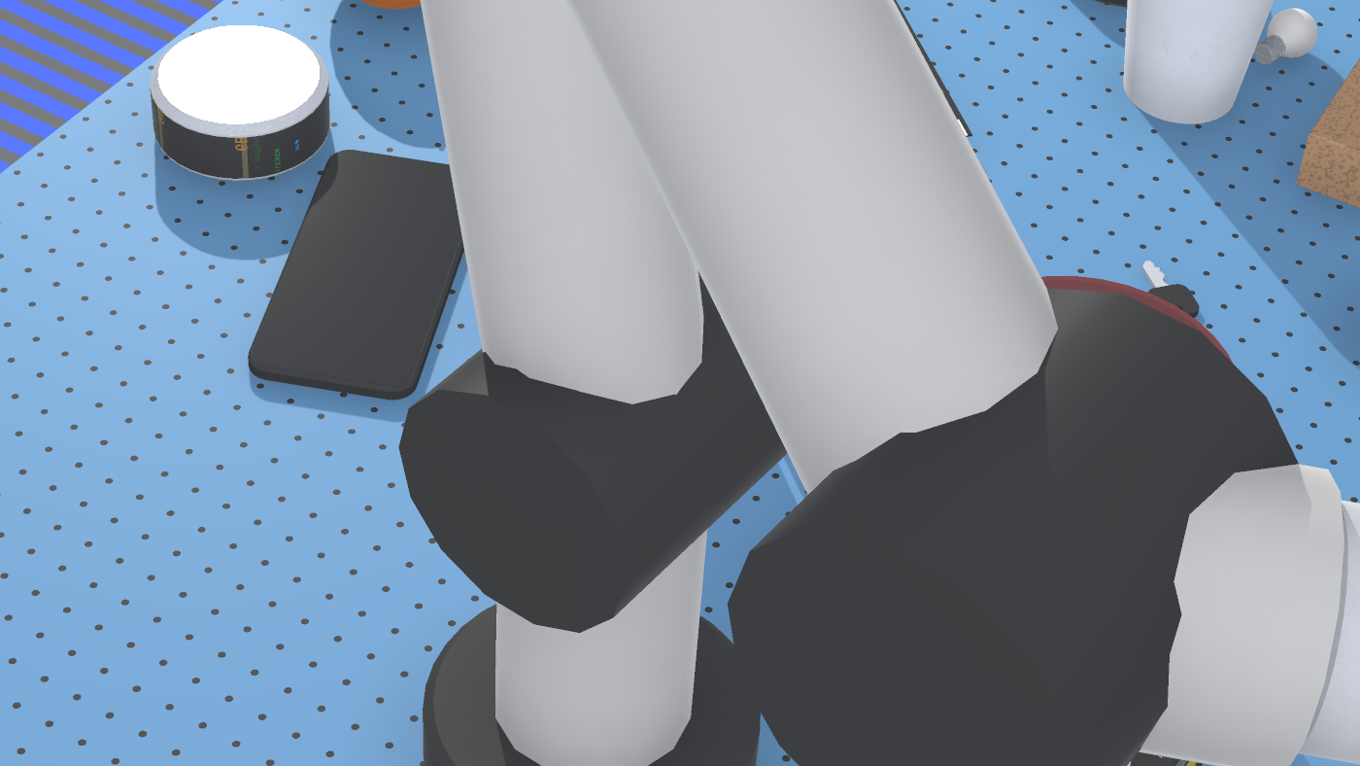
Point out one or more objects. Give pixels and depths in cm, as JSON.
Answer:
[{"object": "phone", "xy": [363, 279], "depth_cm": 136.2}, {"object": "can", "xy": [240, 102], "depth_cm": 140.8}]

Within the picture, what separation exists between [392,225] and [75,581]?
25.3 cm

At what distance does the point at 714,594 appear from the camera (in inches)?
49.00

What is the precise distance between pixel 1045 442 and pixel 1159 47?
79.9 cm

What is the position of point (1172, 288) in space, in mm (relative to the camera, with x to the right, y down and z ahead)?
(231, -45, 1396)

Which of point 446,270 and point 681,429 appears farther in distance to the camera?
point 446,270

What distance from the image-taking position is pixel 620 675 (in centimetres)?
108.7

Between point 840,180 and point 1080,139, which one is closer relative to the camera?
point 840,180

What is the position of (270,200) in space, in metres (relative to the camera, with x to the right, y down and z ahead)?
(-0.195, -0.087, 1.411)

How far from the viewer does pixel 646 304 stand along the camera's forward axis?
3.220 ft

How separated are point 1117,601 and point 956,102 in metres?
0.84

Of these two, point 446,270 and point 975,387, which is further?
point 446,270

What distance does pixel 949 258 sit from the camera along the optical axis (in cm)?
72.5

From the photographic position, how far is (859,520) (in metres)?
0.68

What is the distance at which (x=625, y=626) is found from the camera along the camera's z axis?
1.07 m

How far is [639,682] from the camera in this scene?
1.09 m

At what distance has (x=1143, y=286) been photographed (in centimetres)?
140.1

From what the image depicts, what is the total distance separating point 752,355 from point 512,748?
42.2 centimetres
